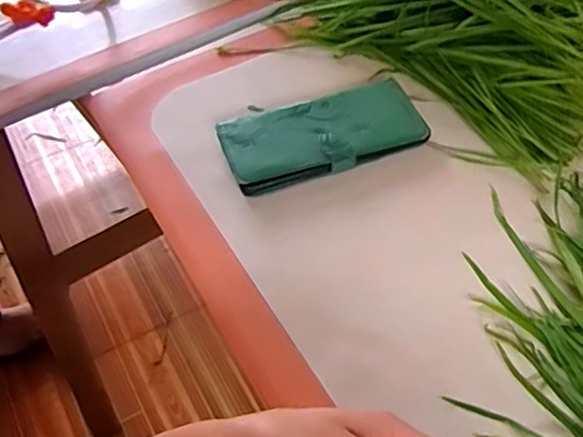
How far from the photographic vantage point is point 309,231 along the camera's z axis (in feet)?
1.502

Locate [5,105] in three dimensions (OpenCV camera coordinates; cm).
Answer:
(-24.5, -9.6, 56.9)

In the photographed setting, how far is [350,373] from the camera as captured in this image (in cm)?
39.2

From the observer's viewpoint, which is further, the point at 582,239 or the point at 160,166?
the point at 160,166

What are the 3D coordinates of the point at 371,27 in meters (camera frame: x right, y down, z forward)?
(0.073, -0.172, 0.558)

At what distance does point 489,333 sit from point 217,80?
0.335m

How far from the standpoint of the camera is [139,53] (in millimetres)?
611

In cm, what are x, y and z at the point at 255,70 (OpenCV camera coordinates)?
(-3.2, -13.5, 58.0)

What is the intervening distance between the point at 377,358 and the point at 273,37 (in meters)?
0.345

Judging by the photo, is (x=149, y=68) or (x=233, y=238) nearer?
(x=233, y=238)

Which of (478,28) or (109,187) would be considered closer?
(478,28)

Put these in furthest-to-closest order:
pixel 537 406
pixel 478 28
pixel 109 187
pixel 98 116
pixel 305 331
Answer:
pixel 109 187, pixel 98 116, pixel 478 28, pixel 305 331, pixel 537 406

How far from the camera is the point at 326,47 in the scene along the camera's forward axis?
1.942ft

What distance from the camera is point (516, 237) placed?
44.0cm

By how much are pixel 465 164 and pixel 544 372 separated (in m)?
0.185

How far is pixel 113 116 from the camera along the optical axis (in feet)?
1.834

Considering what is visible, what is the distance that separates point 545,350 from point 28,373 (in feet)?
3.541

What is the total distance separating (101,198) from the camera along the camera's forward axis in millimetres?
1507

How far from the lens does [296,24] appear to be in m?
0.611

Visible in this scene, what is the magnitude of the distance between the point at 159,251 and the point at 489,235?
0.927m

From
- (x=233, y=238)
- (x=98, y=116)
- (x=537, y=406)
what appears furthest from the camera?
(x=98, y=116)

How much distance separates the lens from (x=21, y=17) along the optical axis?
0.582 meters

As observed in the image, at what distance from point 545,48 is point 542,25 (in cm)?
1.8
